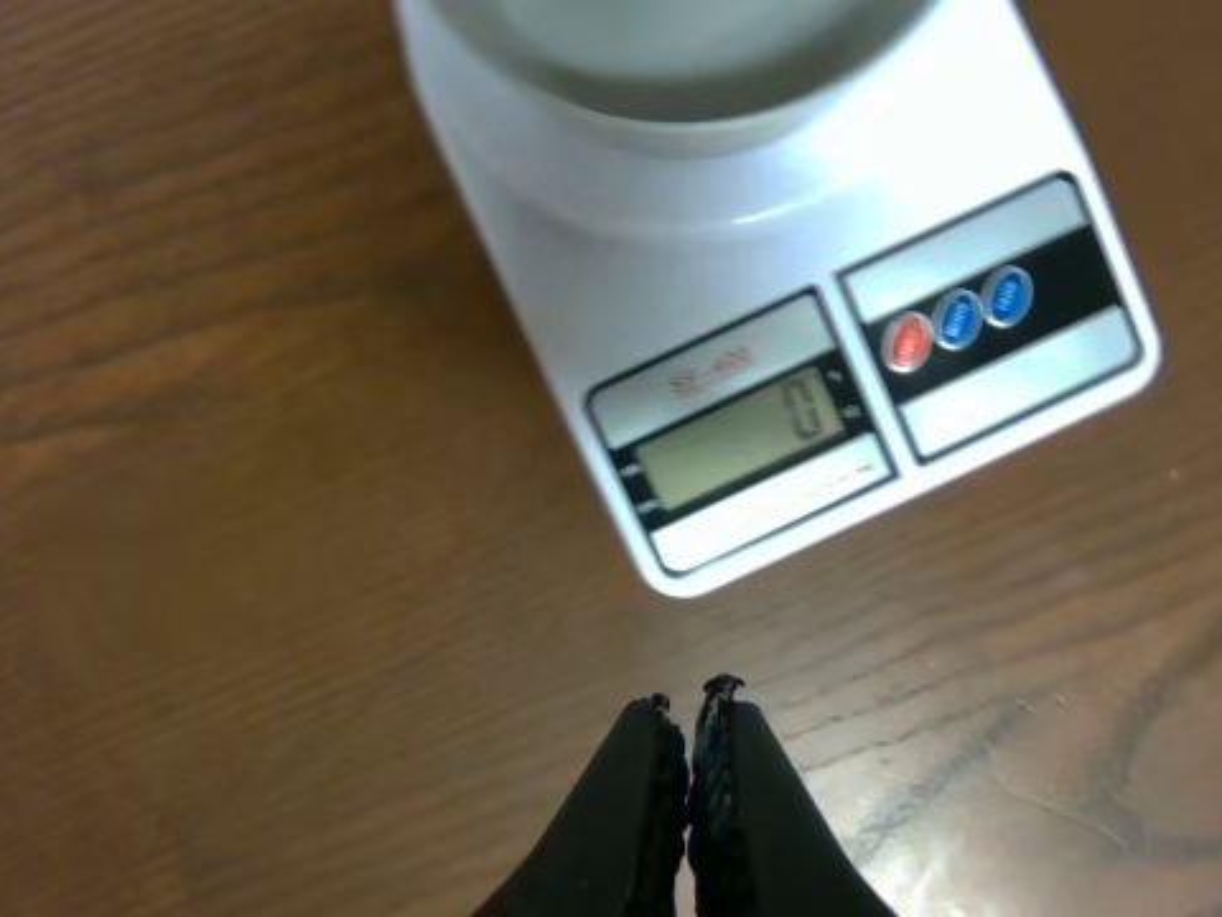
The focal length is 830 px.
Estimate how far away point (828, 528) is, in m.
0.220
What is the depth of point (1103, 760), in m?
0.231
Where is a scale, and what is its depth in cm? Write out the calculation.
Position in the image: (805, 245)
Opposite edges: (518, 313), (1044, 73)
Size in the image = sqrt((1044 - 518)**2 + (313 - 73)**2) = 578 px
Physical size ~ 15.1 cm
Depth = focal length * physical size / size in the image = 830 * 15.1 / 578 = 21.7 cm
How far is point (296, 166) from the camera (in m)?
0.240
